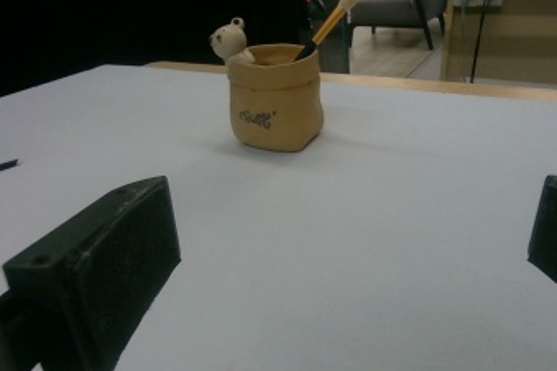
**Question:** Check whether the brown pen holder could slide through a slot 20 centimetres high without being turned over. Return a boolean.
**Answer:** true

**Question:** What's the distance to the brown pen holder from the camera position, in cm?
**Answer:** 28.8 centimetres

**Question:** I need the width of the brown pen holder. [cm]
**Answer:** 7.7 centimetres

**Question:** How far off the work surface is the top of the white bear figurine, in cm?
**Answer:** 10.2 centimetres

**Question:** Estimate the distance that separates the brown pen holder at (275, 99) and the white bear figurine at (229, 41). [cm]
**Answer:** 5.6 centimetres

